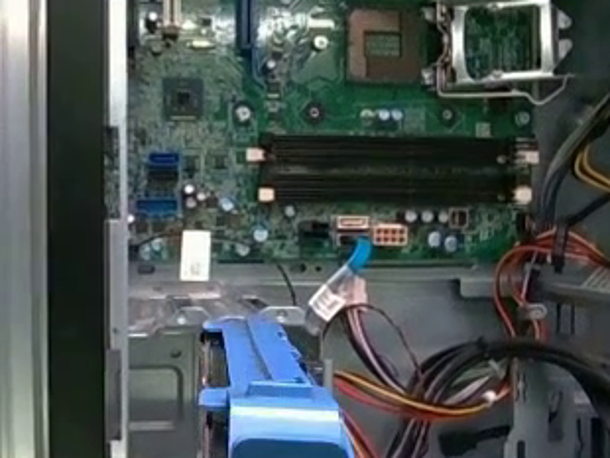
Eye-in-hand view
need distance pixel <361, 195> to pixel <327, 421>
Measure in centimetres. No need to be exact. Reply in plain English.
Roughly 32 centimetres.
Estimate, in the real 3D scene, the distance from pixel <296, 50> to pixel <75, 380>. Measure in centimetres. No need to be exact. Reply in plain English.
Close to 24 centimetres.
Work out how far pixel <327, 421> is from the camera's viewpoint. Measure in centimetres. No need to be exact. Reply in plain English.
The camera is 11 centimetres from pixel <327, 421>.
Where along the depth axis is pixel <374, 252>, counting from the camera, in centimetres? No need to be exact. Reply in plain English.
About 44 centimetres.
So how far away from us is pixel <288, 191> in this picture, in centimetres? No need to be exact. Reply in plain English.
Close to 42 centimetres.
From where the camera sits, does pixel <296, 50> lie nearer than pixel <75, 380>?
Nope.
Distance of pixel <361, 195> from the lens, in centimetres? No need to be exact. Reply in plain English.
Somewhere near 43 centimetres.
